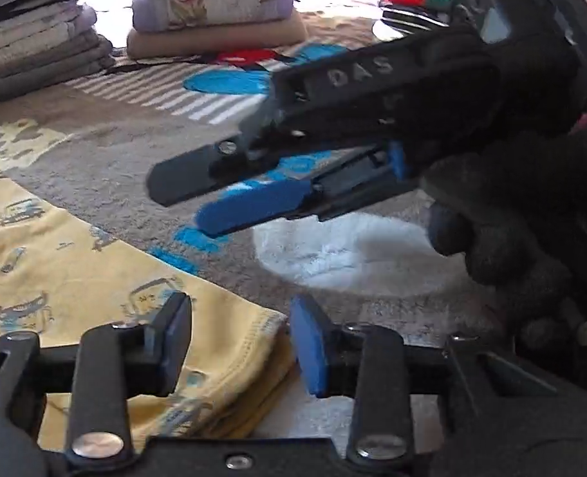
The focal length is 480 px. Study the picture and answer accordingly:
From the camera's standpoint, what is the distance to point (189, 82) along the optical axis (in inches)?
18.75

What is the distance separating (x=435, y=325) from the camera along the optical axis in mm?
218

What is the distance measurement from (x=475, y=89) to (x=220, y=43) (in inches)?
19.08

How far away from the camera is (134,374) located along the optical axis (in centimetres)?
9.2

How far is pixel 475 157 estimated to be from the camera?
6.59 inches

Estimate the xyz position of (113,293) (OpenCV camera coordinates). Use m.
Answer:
(-0.085, 0.027, 0.216)

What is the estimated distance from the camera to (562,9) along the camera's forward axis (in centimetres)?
14.9

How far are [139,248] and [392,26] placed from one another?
43.0cm

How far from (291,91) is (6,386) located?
0.368ft

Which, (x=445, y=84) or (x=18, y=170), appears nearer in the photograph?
(x=445, y=84)

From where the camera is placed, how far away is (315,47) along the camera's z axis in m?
0.565

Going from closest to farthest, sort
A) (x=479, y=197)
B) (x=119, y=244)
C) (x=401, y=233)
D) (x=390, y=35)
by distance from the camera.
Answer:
(x=479, y=197) → (x=119, y=244) → (x=401, y=233) → (x=390, y=35)

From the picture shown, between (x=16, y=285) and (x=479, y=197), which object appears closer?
(x=479, y=197)

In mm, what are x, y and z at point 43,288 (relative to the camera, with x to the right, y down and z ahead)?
(-124, 27, 216)

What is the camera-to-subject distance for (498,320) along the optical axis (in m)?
0.220

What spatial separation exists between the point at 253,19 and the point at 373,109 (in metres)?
0.475

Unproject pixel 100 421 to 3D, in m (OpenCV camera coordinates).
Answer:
(-0.028, 0.028, 0.064)

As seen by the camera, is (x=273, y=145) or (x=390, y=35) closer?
(x=273, y=145)

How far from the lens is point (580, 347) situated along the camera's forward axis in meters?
0.155

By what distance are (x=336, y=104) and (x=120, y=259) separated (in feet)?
0.485

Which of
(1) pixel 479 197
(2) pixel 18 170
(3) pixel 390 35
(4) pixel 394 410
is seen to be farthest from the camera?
(3) pixel 390 35

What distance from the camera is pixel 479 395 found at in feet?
0.238

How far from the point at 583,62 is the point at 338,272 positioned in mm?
153
